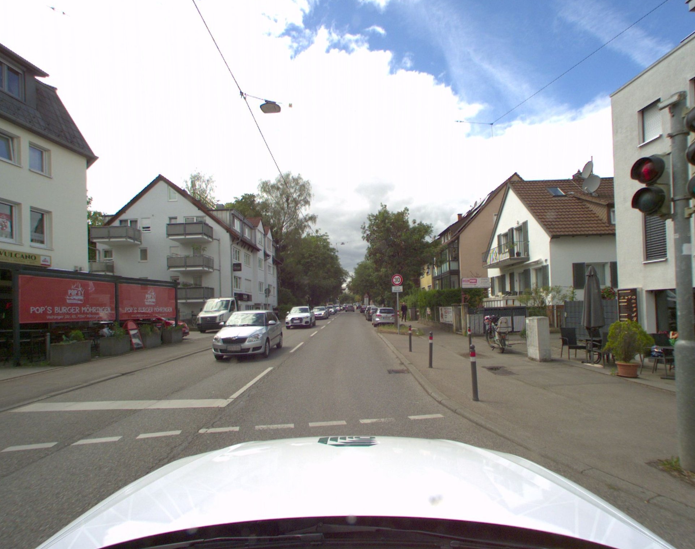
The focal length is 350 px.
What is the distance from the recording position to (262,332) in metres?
10.8

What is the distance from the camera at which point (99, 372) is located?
8.51 metres

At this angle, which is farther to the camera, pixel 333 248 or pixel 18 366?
pixel 333 248

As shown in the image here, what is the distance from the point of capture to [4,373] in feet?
27.8

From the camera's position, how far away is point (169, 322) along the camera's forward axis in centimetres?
1671

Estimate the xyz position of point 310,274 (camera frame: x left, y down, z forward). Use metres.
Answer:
(6.39, 0.14, 59.77)

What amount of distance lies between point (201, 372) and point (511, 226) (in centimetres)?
2089

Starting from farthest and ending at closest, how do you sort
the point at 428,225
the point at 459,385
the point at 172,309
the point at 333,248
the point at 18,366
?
the point at 333,248
the point at 428,225
the point at 172,309
the point at 18,366
the point at 459,385

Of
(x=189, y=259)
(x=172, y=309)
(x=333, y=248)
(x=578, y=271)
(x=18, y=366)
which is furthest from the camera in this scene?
(x=333, y=248)

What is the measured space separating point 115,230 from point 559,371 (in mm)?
32691

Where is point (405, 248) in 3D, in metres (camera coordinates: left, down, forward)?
(-3.25, -1.39, 19.96)

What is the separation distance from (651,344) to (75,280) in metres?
16.5

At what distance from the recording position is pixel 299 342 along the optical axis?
15.0 metres

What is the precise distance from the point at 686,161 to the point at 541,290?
15078 millimetres

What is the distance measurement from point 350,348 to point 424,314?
48.1 ft

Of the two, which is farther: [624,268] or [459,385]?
[624,268]

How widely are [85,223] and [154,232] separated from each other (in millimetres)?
14272

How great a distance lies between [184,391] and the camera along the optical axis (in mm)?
6369

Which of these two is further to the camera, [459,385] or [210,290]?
[210,290]

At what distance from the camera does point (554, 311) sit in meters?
18.1

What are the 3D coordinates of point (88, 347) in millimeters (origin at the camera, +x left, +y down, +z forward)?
(7859, 2204, 10361)

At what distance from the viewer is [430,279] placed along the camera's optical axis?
45.3 meters

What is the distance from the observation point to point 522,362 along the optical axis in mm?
9026
